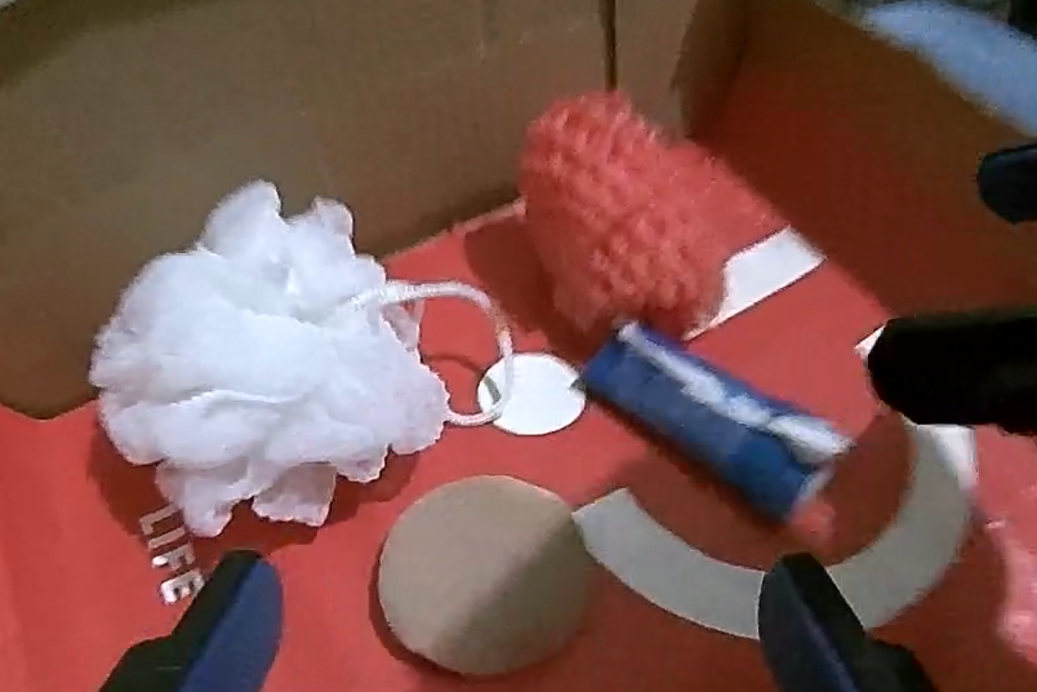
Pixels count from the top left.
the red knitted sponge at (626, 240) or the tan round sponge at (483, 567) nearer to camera Looks like the tan round sponge.
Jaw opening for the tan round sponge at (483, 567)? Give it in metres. Somewhere near 0.053 metres.
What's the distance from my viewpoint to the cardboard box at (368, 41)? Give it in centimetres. About 21.8 centimetres from the camera.
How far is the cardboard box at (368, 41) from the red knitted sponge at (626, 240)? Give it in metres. I get 0.096 metres.
